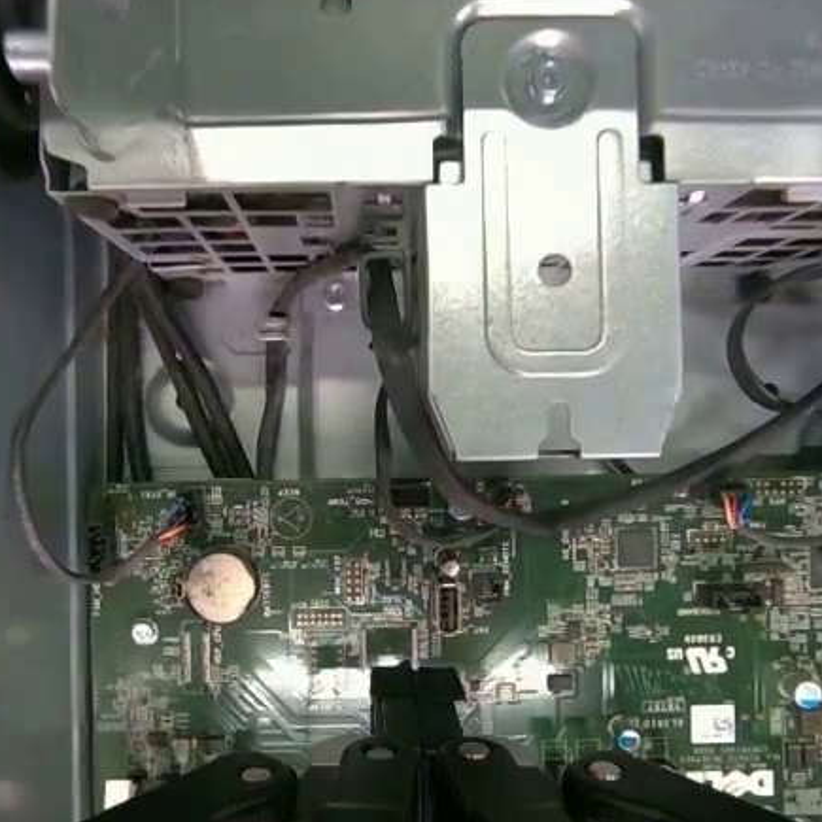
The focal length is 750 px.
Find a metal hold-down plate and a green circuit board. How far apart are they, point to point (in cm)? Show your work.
Metal hold-down plate: pixel (554, 356), depth ≈ 14.2 cm
Green circuit board: pixel (660, 637), depth ≈ 22.4 cm
Offset across the image ≈ 9.4 cm
Depth offset = 22.4 - 14.2 = 8.2 cm
Distance = sqrt(offset across the image^2 + depth offset^2) = sqrt(9.4^2 + 8.2^2) = 12.5 cm
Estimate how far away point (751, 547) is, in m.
0.225
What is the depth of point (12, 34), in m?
0.131
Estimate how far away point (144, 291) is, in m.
0.226
